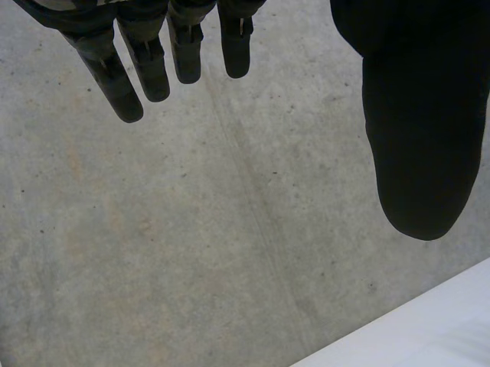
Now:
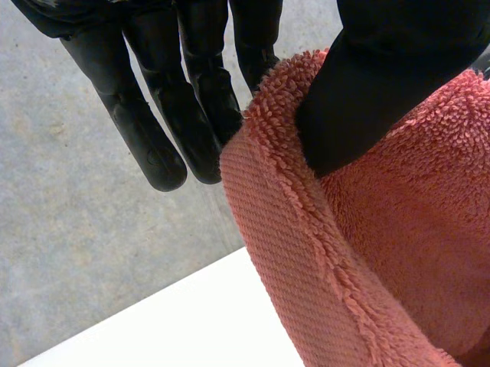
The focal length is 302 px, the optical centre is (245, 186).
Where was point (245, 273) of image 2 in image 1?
out of view
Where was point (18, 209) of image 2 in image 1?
[106, 303]
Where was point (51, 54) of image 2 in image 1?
[146, 158]
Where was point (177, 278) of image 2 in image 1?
out of view
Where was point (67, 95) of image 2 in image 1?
[156, 193]
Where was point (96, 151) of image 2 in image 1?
[178, 244]
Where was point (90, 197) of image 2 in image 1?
[170, 291]
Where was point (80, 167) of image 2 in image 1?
[162, 261]
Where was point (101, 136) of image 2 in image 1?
[183, 230]
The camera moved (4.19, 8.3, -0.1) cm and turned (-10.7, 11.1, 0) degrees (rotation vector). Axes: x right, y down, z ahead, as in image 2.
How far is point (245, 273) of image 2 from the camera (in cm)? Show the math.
Same point in image 1: out of view, so can't triangulate
Depth ≈ 63.5 cm
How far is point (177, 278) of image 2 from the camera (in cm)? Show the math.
Same point in image 1: out of view, so can't triangulate
Depth ≈ 71.2 cm
